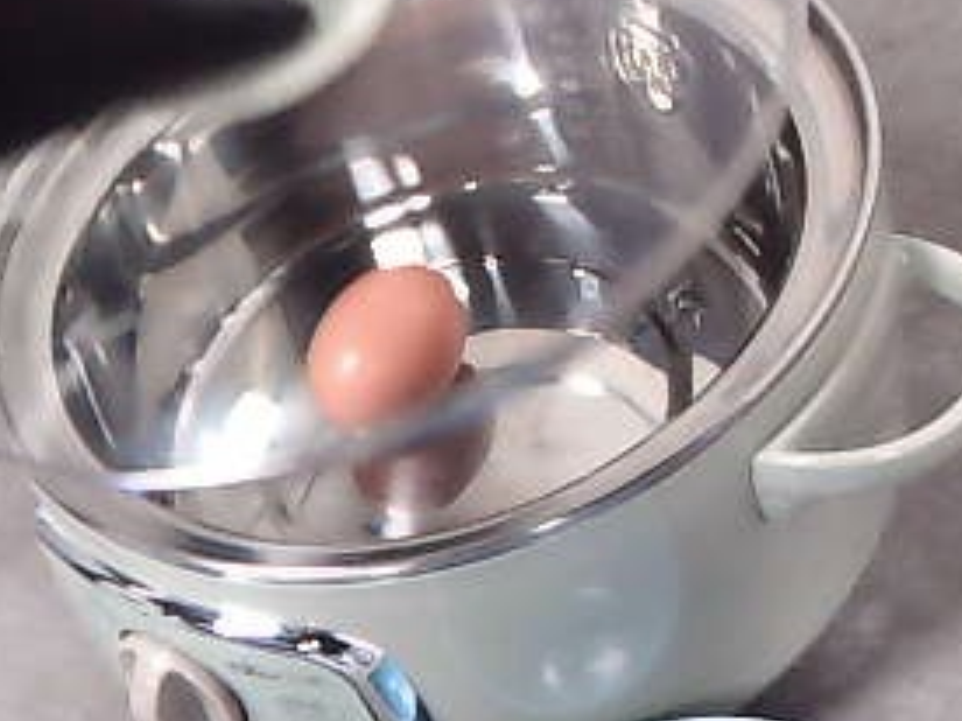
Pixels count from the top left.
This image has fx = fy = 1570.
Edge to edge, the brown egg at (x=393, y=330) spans 50 mm.
